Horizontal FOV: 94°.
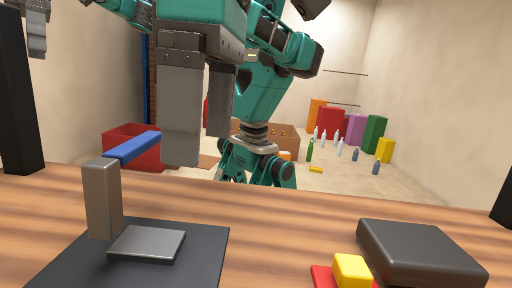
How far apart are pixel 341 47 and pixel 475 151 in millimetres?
3327

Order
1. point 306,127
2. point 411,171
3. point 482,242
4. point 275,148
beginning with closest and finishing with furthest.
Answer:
point 482,242 → point 275,148 → point 411,171 → point 306,127

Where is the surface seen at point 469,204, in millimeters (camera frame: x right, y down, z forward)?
(1978, 560, 2211)

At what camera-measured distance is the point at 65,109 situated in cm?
231.4

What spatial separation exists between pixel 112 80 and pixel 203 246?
3.287 m

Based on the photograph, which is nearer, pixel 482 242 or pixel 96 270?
pixel 96 270

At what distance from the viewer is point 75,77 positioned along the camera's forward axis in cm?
239.4

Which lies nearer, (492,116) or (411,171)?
(492,116)

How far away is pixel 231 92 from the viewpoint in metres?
0.269

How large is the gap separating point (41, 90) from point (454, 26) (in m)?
4.142

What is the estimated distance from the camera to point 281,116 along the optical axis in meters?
5.272

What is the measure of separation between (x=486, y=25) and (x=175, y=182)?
123.51 inches

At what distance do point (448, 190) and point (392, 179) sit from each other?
596 millimetres

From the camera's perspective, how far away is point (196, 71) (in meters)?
0.160

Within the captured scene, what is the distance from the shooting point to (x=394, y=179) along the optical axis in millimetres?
2995

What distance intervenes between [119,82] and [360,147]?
12.982ft

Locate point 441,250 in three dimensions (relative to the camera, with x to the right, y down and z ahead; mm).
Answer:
(273, 157, 351)

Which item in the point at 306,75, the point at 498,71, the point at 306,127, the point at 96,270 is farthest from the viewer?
the point at 306,127

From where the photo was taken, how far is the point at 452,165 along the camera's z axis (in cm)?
244.6

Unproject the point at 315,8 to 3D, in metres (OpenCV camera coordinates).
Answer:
(0.050, -0.115, 0.202)

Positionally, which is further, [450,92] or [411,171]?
[411,171]

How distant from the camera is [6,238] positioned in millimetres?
338

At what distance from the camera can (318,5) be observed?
0.660 feet
